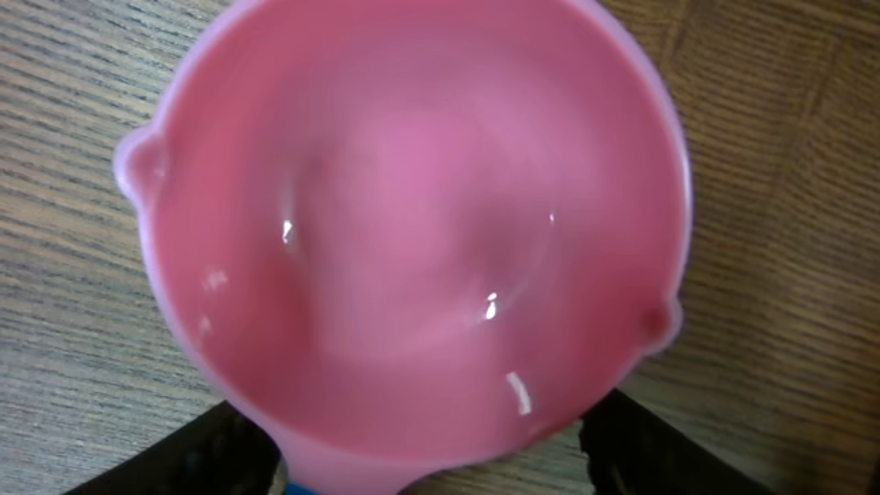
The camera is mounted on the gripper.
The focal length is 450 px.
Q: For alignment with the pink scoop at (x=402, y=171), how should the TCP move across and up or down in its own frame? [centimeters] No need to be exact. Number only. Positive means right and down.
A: (-1, -5)
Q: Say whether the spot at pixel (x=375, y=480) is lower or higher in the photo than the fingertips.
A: lower
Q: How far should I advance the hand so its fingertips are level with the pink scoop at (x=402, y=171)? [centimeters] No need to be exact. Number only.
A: 2
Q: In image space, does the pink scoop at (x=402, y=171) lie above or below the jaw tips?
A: above
